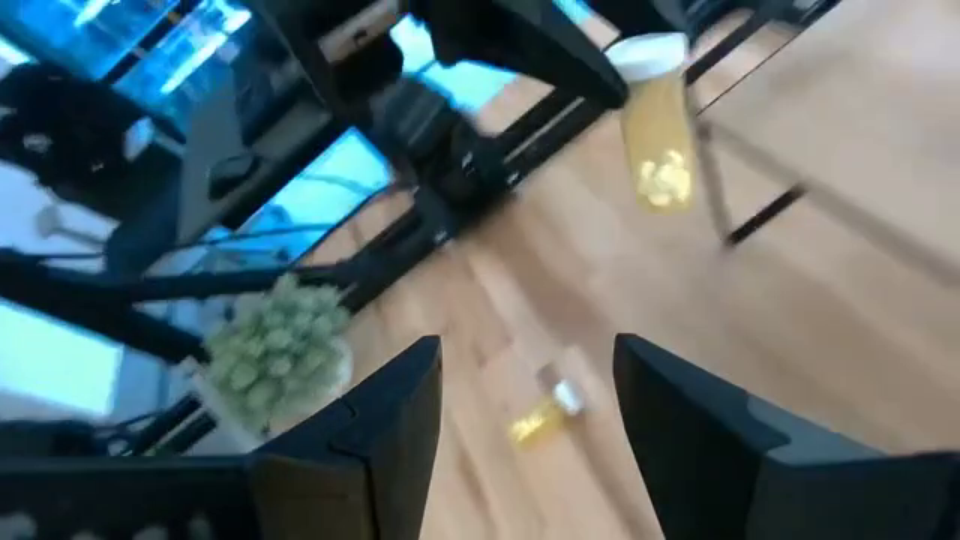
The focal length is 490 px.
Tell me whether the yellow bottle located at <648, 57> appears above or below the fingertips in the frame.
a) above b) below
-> a
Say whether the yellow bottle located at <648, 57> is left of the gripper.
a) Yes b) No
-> b
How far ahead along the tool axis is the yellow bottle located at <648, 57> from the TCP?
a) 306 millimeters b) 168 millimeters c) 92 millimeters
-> c
